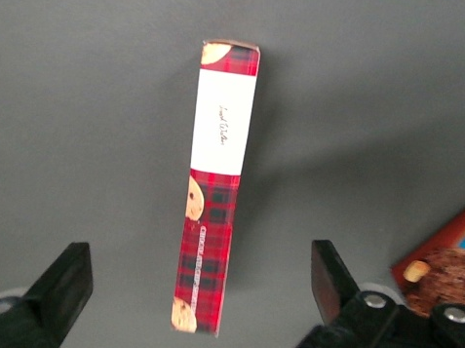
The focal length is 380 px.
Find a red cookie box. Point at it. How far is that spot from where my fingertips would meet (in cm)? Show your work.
Where the fingertips would meet: pixel (197, 242), depth ~ 16.3 cm
Red cookie box: pixel (216, 187), depth ~ 26.8 cm
Ahead = object depth - fingertip depth = 26.8 - 16.3 = 10.5 cm
Right of the fingertips ~ 0.6 cm
Down from the fingertips ~ -0.5 cm
Total distance = sqrt(ahead**2 + right**2 + down**2) = sqrt(10.5**2 + 0.6**2 + (-0.5)**2) = 10.5 cm
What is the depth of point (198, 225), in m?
0.275
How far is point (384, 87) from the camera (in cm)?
34.5
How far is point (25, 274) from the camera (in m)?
0.407
